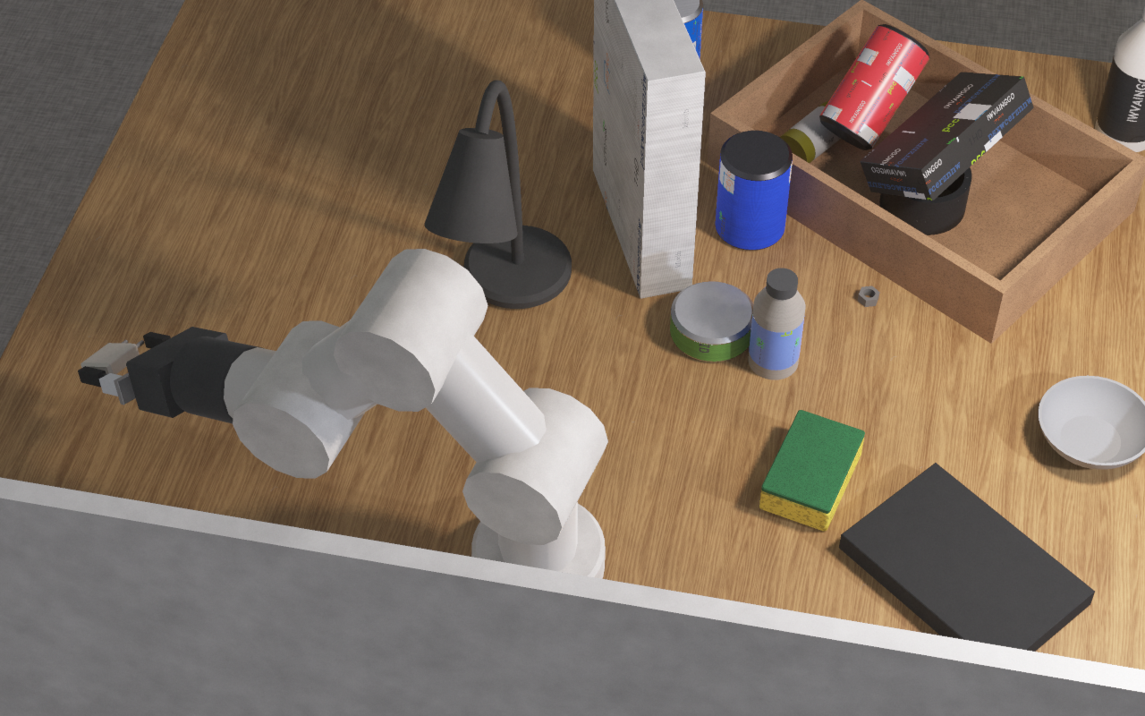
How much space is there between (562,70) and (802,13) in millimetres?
1457

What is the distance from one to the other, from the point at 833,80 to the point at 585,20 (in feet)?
0.993

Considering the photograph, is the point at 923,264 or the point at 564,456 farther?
the point at 923,264

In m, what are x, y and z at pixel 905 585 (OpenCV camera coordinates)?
(0.300, 0.205, 1.794)

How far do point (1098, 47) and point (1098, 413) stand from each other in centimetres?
179.7

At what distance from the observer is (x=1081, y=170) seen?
84.21 inches

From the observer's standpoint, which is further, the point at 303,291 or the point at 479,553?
the point at 303,291

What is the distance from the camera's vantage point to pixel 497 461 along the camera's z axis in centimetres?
167.3

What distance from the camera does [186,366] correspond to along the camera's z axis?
1.762m

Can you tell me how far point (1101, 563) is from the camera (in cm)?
183.7

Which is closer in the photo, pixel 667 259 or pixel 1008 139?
pixel 667 259

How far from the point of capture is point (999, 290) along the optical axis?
1.958m

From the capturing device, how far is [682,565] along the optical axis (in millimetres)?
1837

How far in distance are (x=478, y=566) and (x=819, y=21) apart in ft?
7.333

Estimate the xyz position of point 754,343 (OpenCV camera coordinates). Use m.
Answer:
(0.179, -0.015, 1.959)

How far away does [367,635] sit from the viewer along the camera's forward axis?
1.692 meters

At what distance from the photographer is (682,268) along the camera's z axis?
2.033 metres

